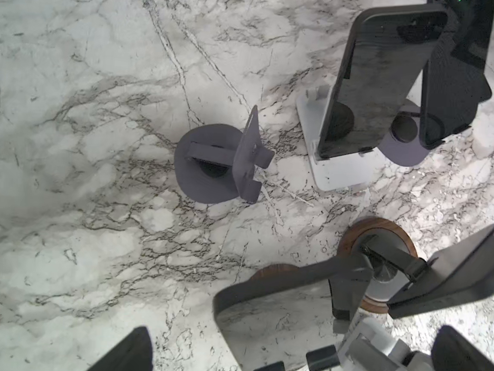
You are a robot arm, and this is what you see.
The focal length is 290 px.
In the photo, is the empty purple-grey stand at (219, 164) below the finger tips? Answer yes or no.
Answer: no
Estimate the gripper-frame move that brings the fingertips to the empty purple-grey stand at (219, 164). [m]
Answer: left by 0.073m, then down by 0.039m, then forward by 0.225m
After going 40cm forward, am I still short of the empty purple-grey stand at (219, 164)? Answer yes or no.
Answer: no
